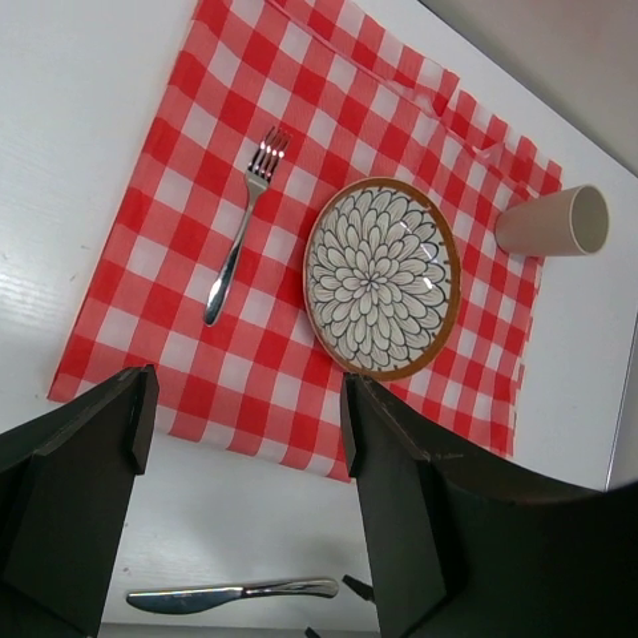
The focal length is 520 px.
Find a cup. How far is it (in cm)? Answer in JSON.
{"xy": [565, 222], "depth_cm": 56.7}
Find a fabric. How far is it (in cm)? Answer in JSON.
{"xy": [367, 106], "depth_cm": 54.4}
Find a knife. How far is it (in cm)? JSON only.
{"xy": [188, 598], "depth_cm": 47.0}
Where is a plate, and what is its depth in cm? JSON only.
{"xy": [382, 265], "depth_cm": 55.7}
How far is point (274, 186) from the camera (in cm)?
49.8
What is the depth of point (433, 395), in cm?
60.1
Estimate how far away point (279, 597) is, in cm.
51.8
